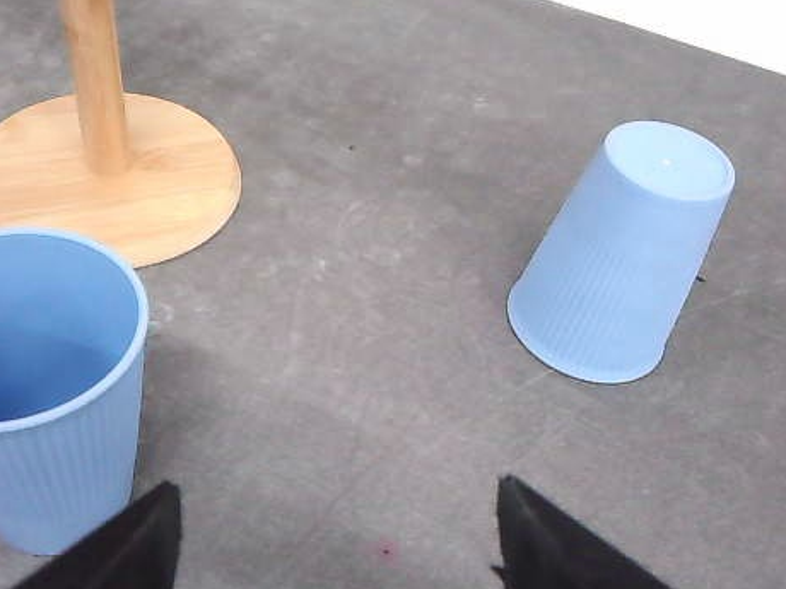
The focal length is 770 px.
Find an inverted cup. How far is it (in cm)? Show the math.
Position in the image: (626, 251)
Opposite edges: (561, 373), (683, 128)
Span in the image = √((683 - 561)² + (373 - 128)²) = 274 px
Real span ≈ 12.7 cm
Distance from the camera = focal length × real span / span in the image = 770 × 12.7 / 274 = 35.7 cm
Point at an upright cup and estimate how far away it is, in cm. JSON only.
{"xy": [9, 383], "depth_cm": 30.2}
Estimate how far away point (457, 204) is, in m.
0.471
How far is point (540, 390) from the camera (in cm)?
38.2
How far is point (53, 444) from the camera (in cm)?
23.1
